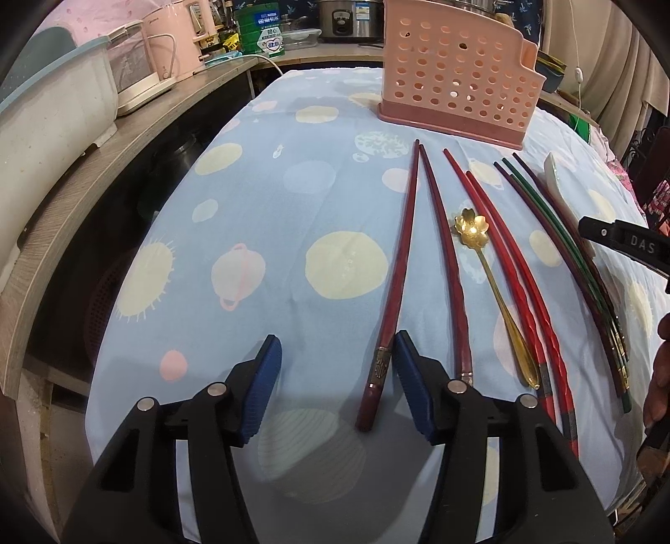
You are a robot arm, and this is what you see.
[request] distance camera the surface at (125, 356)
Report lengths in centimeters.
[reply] 11.7cm from the camera.
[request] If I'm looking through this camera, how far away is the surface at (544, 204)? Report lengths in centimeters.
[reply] About 16.9cm from the camera.
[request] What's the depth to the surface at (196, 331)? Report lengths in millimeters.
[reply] I'd say 126mm.
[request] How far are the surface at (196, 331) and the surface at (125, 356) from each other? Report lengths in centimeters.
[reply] Close to 6.1cm.
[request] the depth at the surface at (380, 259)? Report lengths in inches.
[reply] Approximately 5.8in.
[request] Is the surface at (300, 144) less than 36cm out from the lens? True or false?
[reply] true
